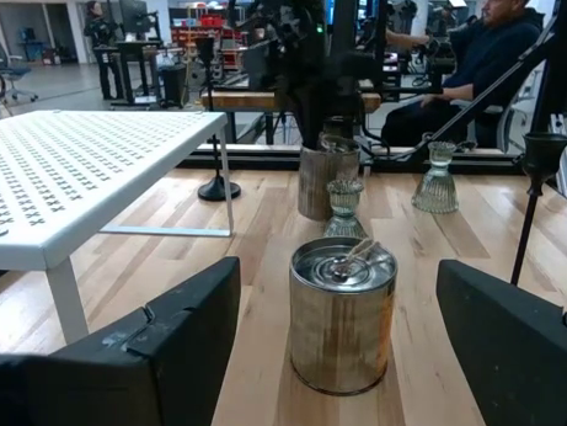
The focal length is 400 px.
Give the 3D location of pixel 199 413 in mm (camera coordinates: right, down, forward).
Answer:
(-16, 39, 77)

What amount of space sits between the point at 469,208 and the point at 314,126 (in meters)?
0.242

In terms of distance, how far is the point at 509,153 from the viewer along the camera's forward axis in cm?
75.4

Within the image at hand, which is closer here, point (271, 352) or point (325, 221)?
point (271, 352)

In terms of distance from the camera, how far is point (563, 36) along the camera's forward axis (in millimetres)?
607

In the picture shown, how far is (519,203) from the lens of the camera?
21.55 inches

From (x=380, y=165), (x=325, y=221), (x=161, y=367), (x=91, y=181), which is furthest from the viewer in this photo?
(x=380, y=165)

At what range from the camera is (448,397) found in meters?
0.268

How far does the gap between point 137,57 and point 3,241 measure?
379.2 cm

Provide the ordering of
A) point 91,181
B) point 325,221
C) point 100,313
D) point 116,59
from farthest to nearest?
1. point 116,59
2. point 325,221
3. point 100,313
4. point 91,181

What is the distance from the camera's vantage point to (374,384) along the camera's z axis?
0.935 ft

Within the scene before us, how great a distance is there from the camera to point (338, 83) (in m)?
0.482

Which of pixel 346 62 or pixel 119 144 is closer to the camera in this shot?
pixel 119 144

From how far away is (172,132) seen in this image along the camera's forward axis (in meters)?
0.371

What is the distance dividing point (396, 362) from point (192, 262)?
239 mm

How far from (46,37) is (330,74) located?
14.698 feet

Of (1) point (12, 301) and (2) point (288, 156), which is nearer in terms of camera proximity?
(1) point (12, 301)

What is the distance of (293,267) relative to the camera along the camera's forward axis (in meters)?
0.272

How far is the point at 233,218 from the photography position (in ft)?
1.627

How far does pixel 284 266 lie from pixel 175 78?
3238 millimetres

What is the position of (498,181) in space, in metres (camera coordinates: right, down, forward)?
(0.350, -0.051, 0.626)

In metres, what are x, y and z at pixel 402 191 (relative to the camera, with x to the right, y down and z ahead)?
(0.182, -0.033, 0.597)

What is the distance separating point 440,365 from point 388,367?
40mm
